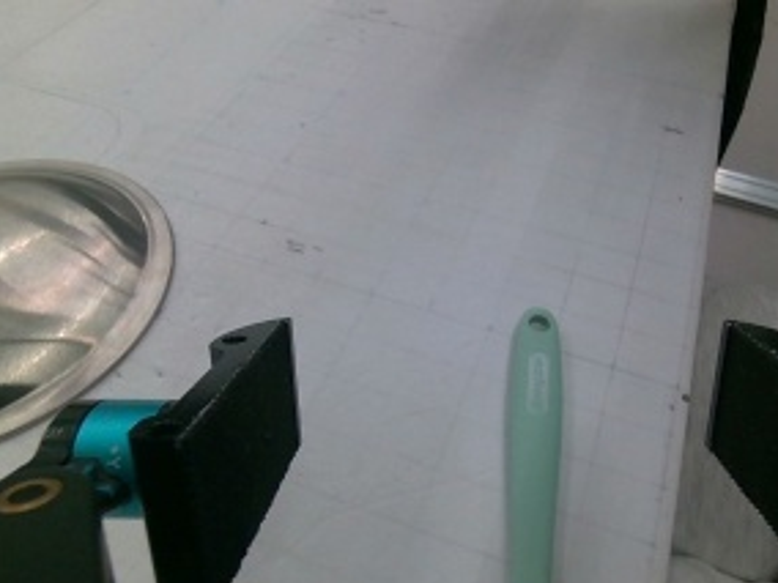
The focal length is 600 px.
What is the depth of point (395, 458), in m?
0.193
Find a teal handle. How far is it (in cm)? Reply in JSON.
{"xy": [538, 376], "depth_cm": 21.2}
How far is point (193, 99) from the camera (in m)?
0.305
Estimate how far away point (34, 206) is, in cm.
25.0
